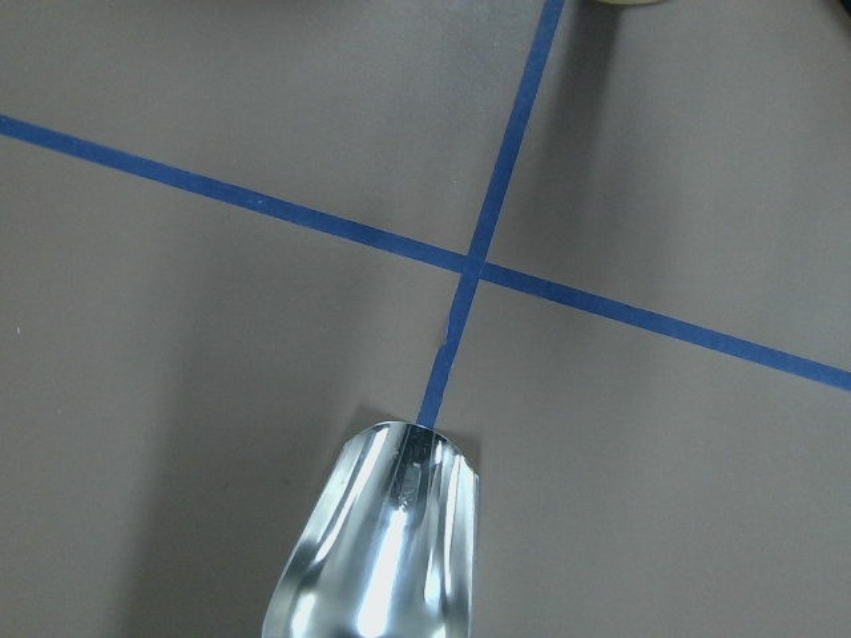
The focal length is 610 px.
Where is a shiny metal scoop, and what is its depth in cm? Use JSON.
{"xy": [379, 568], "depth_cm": 29.7}
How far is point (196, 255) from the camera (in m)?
0.32
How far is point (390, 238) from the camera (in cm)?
32.5
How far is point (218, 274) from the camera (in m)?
0.32
